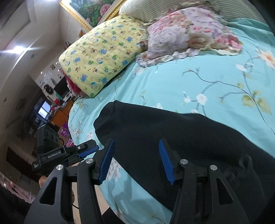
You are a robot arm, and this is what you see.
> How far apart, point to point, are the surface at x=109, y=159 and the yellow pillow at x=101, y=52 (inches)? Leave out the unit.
20.7
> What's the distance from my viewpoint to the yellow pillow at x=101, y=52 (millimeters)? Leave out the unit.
449
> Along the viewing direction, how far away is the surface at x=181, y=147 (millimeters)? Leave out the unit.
159
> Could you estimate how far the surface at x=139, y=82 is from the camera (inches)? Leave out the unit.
15.7
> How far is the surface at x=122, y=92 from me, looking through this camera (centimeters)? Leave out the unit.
40.7
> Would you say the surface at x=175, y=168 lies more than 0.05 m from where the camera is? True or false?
true
